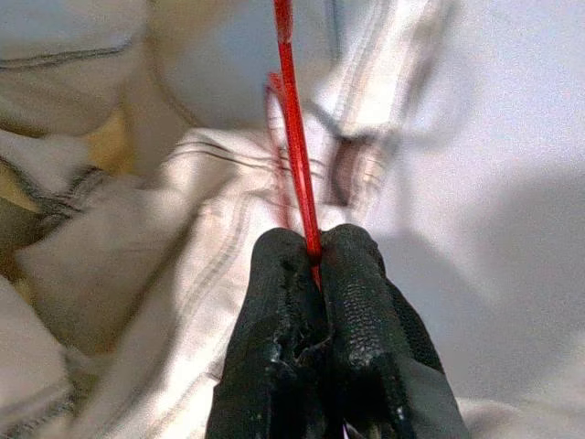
What depth would a depth sensor at the camera report for the surface at (358, 297)?
Options: 6.5 cm | 3.9 cm | 2.4 cm | 1.4 cm
6.5 cm
What depth would a depth sensor at the camera report for the surface at (370, 262)?
Options: 24.3 cm | 13.6 cm | 7.6 cm | 43.4 cm
7.6 cm
What depth would a depth sensor at the camera report for the surface at (423, 353)?
Options: 2.9 cm | 1.4 cm | 6.0 cm
6.0 cm
What depth would a depth sensor at the camera report for the surface at (265, 315)?
Options: 3.1 cm | 6.4 cm
6.4 cm
What depth would a depth sensor at the camera report for the surface at (409, 341)?
Options: 9.4 cm | 2.5 cm | 3.9 cm | 6.0 cm
6.0 cm
What depth would a depth sensor at the camera report for the surface at (363, 302)?
Options: 29.8 cm | 6.4 cm | 13.8 cm | 64.3 cm
6.4 cm
Range to the surface at (378, 315)?
Options: 6.2 cm | 4.0 cm
6.2 cm
